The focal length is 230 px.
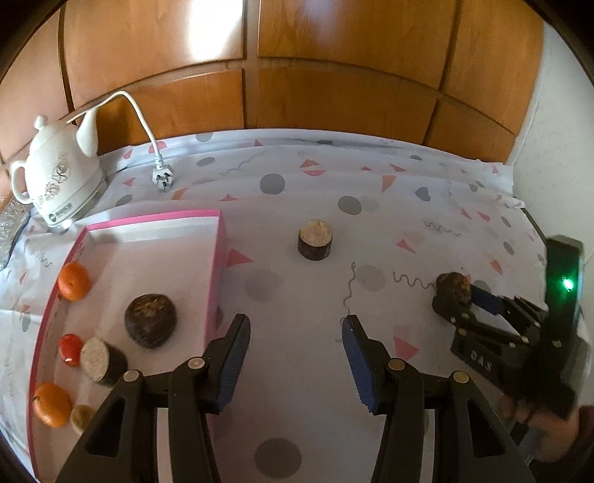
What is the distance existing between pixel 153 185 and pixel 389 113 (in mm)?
441

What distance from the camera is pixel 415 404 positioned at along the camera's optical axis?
2.06 inches

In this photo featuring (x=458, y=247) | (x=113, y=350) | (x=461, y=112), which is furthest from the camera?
(x=461, y=112)

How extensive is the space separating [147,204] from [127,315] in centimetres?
14.8

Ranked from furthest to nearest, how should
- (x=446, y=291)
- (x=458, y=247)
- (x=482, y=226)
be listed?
(x=482, y=226), (x=458, y=247), (x=446, y=291)

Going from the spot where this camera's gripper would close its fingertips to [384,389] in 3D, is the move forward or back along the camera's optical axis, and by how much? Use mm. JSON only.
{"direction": "back", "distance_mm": 65}

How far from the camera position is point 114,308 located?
0.157m

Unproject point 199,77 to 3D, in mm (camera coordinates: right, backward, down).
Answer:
(-158, -267, -300)

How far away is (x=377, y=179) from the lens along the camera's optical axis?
288 millimetres

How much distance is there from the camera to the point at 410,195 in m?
0.302

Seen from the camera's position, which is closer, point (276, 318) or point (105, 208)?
point (276, 318)

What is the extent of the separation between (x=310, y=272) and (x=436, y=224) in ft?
0.664

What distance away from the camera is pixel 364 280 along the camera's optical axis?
0.678 feet

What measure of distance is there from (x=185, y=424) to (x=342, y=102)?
45.6cm

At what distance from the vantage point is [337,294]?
0.638 feet

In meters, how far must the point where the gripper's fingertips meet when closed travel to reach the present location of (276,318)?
0.048

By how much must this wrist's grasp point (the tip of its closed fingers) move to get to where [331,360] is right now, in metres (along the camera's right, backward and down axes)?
(0.027, -0.025, 0.041)

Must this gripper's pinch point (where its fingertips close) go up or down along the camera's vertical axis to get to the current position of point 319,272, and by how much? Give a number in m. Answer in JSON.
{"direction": "up", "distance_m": 0.022}

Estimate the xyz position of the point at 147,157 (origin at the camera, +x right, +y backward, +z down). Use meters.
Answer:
(-0.260, -0.312, -0.177)

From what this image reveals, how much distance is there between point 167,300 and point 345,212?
213 millimetres

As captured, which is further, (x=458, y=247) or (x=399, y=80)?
(x=399, y=80)

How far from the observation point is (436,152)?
405 millimetres

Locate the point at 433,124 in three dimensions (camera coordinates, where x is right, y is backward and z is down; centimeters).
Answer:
(30.4, -37.0, -29.3)

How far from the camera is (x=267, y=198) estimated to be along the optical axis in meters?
0.264

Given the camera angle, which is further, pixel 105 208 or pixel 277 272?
pixel 105 208

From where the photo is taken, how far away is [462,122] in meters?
0.356

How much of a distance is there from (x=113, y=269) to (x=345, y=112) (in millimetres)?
436
